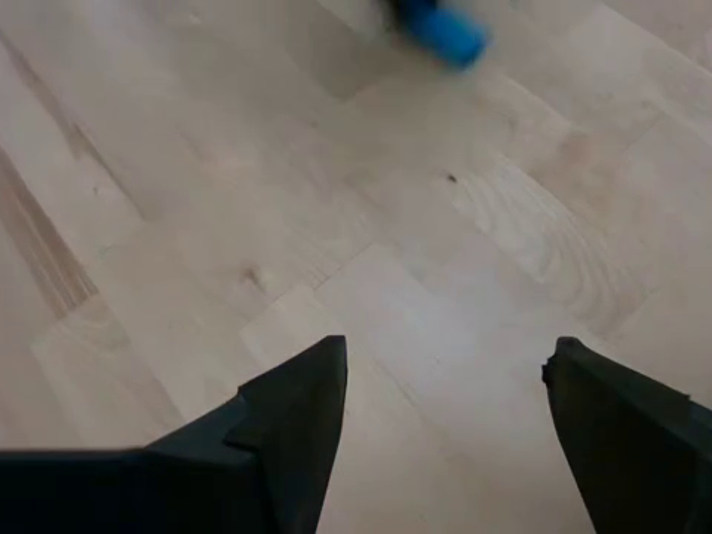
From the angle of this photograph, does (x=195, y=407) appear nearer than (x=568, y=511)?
No

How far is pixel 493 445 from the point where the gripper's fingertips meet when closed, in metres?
0.147

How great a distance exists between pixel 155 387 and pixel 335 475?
11.0 cm

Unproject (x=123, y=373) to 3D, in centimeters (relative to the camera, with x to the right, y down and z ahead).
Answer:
(-12.6, 5.8, 27.6)

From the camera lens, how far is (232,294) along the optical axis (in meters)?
0.283

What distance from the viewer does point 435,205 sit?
0.929 feet

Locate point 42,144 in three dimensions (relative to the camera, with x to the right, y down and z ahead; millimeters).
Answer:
(-211, -83, 347)

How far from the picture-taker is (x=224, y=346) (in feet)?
0.892

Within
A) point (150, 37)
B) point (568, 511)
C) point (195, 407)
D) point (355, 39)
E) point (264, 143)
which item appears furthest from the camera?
point (150, 37)

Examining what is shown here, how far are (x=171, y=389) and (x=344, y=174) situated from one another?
157mm

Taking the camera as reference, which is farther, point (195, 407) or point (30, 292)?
point (30, 292)

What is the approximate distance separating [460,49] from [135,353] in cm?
27.2

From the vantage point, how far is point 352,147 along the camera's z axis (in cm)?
30.8

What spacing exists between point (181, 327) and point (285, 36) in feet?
0.713

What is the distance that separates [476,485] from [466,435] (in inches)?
0.92

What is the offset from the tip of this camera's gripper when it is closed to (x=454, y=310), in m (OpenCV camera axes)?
(0.032, 0.004, 0.150)

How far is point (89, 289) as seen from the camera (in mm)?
299

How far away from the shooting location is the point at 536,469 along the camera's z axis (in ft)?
0.729

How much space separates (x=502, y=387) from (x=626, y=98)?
0.202 metres

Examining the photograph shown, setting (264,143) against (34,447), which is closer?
(34,447)

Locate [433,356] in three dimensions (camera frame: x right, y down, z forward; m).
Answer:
(0.042, 0.047, 0.250)

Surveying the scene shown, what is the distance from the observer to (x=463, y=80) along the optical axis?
0.314 m

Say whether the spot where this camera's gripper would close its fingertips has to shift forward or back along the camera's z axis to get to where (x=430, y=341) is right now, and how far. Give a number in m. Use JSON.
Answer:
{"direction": "forward", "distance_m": 0.146}

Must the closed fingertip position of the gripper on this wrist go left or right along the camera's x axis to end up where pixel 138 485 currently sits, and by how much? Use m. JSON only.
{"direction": "left", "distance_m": 0.038}

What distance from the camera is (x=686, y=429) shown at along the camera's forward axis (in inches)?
2.38

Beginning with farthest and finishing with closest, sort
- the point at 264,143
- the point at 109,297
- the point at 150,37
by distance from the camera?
the point at 150,37 > the point at 264,143 > the point at 109,297

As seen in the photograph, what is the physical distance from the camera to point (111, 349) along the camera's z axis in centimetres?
28.2
